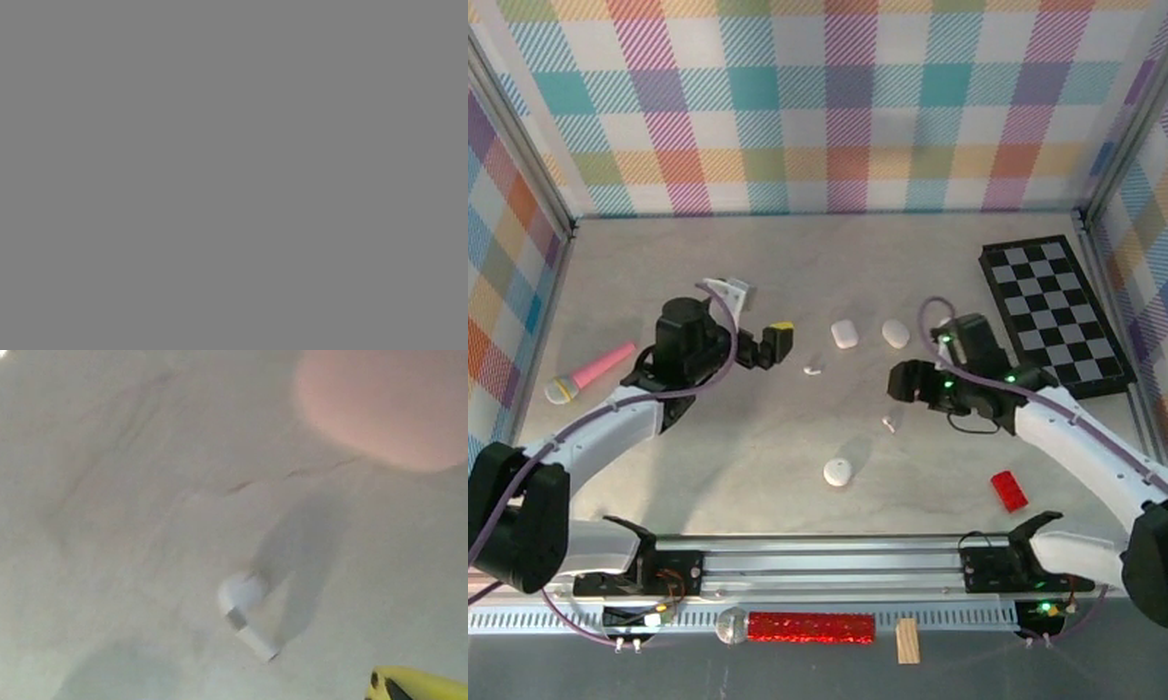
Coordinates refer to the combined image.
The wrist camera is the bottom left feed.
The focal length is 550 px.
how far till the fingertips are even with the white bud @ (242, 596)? about 9cm
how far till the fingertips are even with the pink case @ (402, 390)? about 9cm
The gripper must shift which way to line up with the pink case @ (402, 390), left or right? right
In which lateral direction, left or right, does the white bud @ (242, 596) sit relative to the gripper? right
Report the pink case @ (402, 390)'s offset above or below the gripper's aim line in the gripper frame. 3cm up
